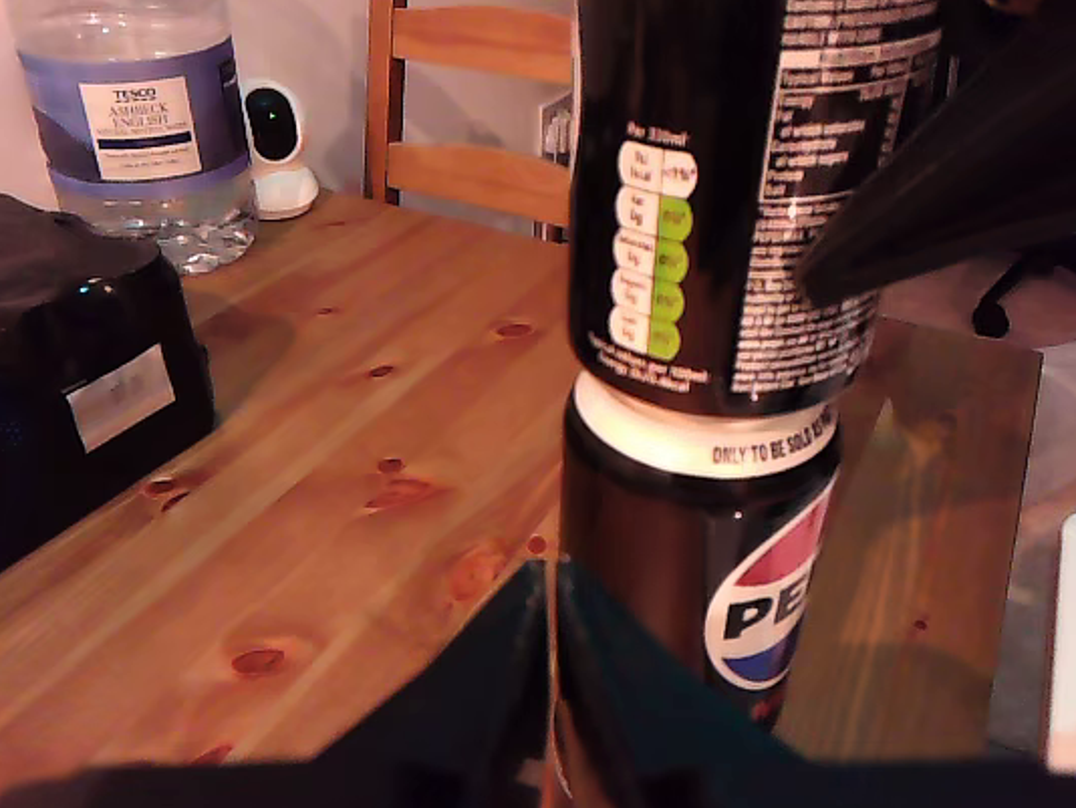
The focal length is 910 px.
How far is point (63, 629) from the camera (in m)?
0.43
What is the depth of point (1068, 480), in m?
1.55
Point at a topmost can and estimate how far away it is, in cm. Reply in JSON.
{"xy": [758, 33], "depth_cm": 14.0}
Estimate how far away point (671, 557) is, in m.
0.20
